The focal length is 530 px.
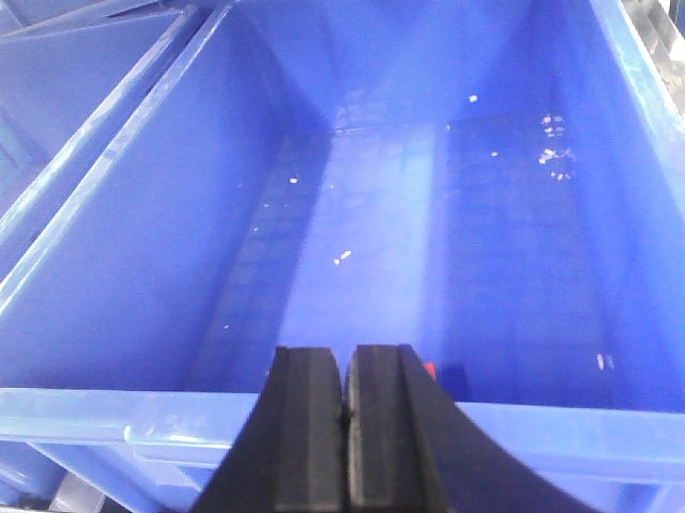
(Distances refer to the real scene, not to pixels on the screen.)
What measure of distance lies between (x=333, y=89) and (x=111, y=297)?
36.0 cm

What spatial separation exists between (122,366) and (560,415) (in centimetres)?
28.5

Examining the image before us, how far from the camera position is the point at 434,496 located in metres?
0.072

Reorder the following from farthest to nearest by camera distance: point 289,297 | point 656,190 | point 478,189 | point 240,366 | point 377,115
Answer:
point 377,115
point 478,189
point 289,297
point 240,366
point 656,190

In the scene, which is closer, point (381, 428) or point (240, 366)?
point (381, 428)

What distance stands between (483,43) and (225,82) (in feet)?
0.865

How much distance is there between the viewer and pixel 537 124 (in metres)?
0.565

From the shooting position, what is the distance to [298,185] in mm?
583

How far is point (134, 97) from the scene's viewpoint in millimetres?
459

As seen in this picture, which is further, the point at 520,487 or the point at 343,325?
the point at 343,325

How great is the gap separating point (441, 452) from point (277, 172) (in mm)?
545

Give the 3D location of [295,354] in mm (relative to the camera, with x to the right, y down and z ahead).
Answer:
(-9, 23, 108)

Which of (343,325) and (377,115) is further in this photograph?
(377,115)

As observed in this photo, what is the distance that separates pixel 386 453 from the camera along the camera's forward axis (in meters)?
0.082

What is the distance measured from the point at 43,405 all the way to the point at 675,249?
281 millimetres

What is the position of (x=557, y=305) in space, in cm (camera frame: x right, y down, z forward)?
(16.2, 4.9, 40.2)

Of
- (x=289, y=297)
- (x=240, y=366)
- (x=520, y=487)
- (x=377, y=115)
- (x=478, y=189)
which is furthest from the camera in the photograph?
(x=377, y=115)

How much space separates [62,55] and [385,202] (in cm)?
42.6

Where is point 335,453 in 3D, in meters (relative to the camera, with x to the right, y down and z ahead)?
(-0.001, 0.033, 0.082)

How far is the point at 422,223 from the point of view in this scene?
0.497 meters

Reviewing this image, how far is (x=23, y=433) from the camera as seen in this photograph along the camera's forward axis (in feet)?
0.721

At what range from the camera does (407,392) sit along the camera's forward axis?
0.094 m

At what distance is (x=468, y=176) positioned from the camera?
531 mm
